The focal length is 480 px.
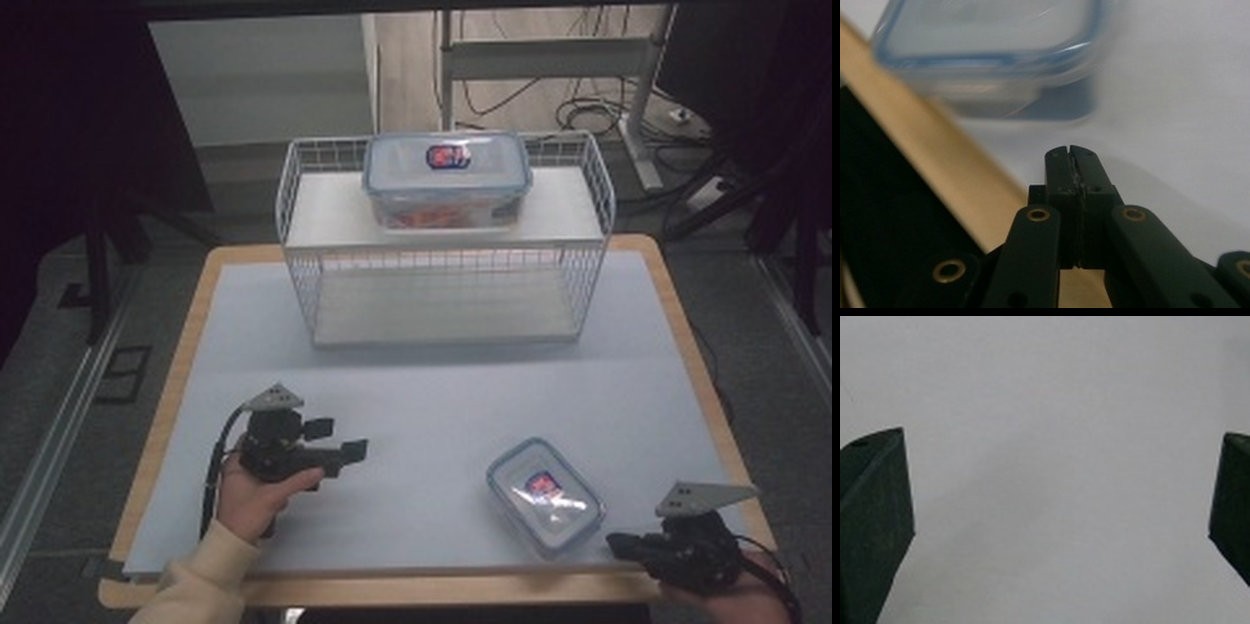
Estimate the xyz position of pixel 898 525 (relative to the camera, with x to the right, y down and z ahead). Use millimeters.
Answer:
(-30, 11, 97)

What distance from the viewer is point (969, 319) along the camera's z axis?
7.95 inches

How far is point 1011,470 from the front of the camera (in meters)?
0.172

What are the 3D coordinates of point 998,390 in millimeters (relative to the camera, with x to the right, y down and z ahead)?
(-18, -31, 188)

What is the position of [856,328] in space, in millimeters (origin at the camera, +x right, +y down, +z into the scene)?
(-70, -53, 177)

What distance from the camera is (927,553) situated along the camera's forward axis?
14.3 centimetres

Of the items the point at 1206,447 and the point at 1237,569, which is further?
the point at 1206,447

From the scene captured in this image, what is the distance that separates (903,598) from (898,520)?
47mm

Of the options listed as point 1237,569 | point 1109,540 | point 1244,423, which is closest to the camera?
point 1237,569

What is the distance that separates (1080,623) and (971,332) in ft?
0.401

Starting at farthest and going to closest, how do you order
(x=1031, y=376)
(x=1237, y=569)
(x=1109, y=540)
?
(x=1031, y=376) > (x=1109, y=540) > (x=1237, y=569)

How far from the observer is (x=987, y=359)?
194 mm

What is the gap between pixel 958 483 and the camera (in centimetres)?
16.0

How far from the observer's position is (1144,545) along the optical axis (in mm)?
178

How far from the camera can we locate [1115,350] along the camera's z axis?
22.9 centimetres

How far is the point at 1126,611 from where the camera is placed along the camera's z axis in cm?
16.1

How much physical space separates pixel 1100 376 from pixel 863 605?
0.527 feet

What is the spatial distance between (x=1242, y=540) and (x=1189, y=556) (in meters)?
0.086

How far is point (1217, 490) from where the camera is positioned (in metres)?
0.111

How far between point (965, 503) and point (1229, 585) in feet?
0.345

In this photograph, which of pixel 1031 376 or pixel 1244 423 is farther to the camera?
pixel 1244 423

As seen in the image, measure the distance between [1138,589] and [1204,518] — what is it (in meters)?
0.049

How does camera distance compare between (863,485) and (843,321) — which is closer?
(863,485)
